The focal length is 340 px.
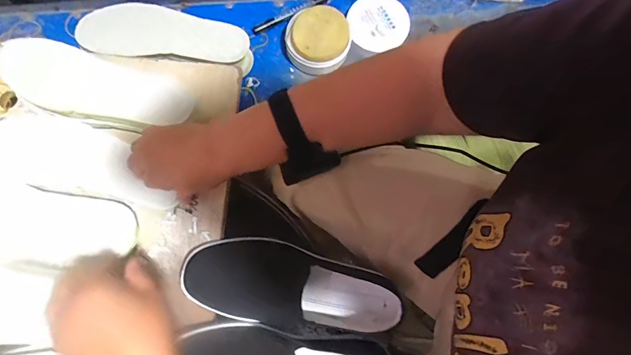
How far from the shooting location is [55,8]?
58.0 centimetres

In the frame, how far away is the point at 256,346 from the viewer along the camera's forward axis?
37.9 cm

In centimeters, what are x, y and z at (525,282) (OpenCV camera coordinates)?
(14.3, 7.1, 24.4)

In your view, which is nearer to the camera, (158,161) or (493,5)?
(158,161)

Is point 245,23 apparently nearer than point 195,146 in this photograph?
No

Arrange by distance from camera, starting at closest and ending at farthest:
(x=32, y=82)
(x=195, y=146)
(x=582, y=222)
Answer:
(x=582, y=222) → (x=195, y=146) → (x=32, y=82)

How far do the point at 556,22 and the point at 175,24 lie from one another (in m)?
0.497

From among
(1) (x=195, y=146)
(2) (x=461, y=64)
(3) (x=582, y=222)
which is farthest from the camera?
(1) (x=195, y=146)

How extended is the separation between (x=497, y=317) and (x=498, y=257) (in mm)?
42

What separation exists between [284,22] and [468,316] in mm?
518

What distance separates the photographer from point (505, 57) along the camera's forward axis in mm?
278

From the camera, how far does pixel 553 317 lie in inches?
8.59

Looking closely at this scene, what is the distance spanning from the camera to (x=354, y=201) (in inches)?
17.55

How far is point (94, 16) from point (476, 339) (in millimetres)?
640

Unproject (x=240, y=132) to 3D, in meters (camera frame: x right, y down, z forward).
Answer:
(-0.077, -0.046, 0.349)

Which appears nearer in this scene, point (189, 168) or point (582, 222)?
point (582, 222)

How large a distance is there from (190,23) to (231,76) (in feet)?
0.377

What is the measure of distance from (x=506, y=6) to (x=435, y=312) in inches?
21.41

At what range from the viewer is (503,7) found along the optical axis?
632 millimetres

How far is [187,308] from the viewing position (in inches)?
17.06

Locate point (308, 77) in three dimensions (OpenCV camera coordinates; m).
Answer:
(-0.014, -0.166, 0.570)

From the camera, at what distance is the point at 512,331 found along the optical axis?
0.809ft

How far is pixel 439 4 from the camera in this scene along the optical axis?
2.015 feet
